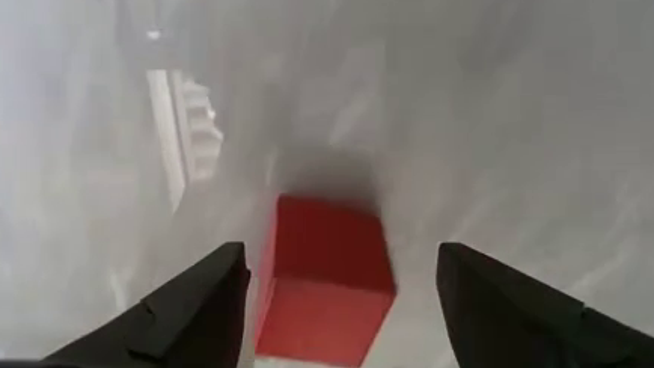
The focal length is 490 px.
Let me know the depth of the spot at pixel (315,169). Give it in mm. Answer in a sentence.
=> The image puts the spot at pixel (315,169) at a depth of 132mm.
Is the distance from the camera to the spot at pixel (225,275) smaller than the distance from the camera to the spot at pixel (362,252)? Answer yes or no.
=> yes
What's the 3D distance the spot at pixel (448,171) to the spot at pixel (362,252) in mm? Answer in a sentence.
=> The spot at pixel (448,171) and the spot at pixel (362,252) sit about 33mm from each other.
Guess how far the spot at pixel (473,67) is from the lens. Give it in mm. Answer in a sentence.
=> The distance from the camera to the spot at pixel (473,67) is 118mm.
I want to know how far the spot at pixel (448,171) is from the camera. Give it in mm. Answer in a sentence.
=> The spot at pixel (448,171) appears at a camera distance of 135mm.
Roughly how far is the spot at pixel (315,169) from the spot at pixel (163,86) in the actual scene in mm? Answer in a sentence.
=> The spot at pixel (163,86) lies at a distance from the spot at pixel (315,169) of about 45mm.
